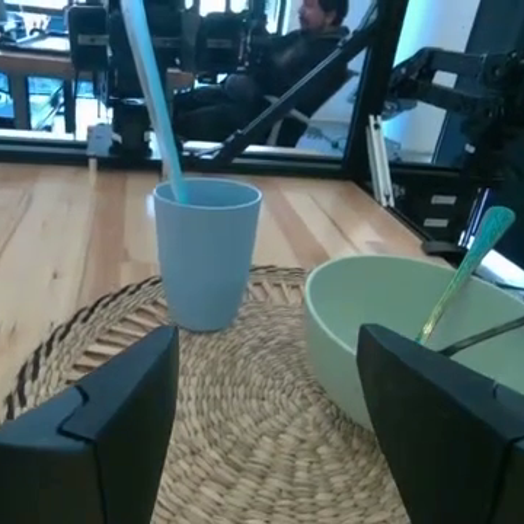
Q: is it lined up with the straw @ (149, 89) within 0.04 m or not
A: no
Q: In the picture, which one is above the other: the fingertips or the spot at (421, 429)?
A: the fingertips
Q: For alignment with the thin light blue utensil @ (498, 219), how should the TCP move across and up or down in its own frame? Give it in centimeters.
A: right by 18.6 / down by 2.9
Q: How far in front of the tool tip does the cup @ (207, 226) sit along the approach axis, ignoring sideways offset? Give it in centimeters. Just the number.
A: 20.9
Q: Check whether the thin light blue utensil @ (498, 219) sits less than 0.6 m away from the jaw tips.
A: yes
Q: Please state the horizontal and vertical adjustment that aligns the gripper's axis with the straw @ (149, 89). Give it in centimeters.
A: left by 5.8 / up by 5.9
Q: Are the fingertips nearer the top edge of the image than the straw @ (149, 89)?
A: no
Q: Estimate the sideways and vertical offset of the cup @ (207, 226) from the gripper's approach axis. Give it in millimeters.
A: left by 25 / down by 27
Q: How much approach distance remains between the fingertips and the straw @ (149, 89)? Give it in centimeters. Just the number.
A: 20.3
